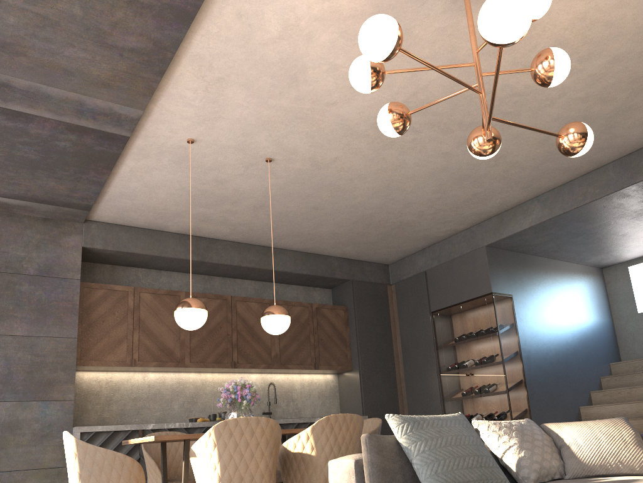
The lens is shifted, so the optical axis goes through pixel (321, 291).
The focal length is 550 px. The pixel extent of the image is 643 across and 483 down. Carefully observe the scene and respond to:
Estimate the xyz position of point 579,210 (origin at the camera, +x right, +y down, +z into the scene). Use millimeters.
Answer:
(2605, -828, 5603)

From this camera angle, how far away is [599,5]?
329 centimetres

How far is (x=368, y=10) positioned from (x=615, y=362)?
5.90m

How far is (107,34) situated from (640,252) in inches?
264

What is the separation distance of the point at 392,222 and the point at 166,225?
8.33ft

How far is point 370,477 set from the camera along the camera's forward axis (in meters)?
2.60

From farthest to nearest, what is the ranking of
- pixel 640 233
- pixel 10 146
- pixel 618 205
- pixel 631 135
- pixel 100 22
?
pixel 640 233 > pixel 618 205 > pixel 631 135 > pixel 10 146 > pixel 100 22

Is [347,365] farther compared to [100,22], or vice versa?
[347,365]

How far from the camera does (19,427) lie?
497 centimetres

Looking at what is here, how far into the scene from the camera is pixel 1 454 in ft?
15.9

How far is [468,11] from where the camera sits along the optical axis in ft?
9.64

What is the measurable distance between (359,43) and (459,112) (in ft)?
7.10

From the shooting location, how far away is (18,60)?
335cm

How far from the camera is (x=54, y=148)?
14.2 feet

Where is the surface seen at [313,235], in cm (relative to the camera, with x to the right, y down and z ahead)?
(-10, -68, 663)

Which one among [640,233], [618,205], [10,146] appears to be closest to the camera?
[10,146]

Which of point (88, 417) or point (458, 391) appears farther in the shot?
point (458, 391)

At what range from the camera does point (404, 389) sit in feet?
24.3

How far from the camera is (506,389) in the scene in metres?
6.06

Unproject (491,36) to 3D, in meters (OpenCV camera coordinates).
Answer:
(0.62, -0.92, 2.01)

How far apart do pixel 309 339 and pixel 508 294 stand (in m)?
2.48

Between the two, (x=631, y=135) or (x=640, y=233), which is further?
(x=640, y=233)

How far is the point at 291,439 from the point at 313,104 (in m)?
2.37
